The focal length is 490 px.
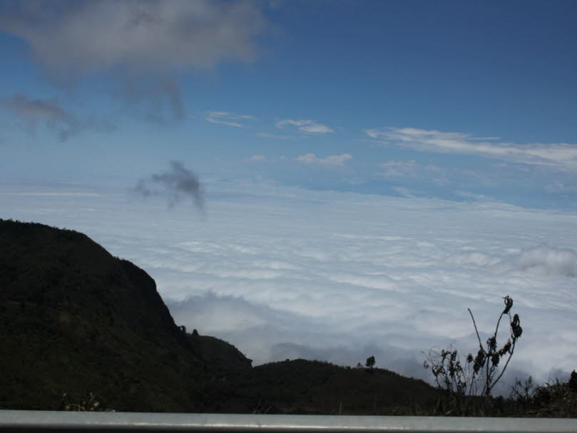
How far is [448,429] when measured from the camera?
7.07ft

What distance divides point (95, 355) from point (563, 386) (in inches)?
1464

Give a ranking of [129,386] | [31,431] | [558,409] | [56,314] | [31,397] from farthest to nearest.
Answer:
[56,314] → [129,386] → [31,397] → [558,409] → [31,431]

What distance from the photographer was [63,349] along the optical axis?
3410 centimetres

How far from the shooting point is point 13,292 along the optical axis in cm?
5112

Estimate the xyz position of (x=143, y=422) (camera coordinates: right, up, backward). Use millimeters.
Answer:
(-645, -915, -2177)

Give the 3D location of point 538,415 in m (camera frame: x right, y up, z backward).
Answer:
(2.70, -2.14, -5.17)

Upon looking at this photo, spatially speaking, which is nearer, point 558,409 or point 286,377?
point 558,409

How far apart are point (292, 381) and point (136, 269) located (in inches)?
1616

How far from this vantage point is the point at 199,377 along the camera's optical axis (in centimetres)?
5326

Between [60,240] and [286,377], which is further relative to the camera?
[60,240]

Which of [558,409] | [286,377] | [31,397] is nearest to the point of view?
[558,409]

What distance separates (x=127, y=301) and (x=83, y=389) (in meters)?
38.3

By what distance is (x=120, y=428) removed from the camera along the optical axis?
2170 millimetres

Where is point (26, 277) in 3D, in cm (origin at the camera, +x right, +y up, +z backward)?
(-2886, -677, -5447)

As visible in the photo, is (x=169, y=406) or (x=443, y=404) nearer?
(x=443, y=404)

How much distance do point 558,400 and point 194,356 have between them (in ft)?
233

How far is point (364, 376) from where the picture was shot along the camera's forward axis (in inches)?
1940

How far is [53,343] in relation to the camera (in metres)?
34.1

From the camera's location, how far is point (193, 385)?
158 feet

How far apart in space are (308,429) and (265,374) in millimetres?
53020

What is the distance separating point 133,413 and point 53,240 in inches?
2727

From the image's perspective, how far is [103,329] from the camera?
46751 mm
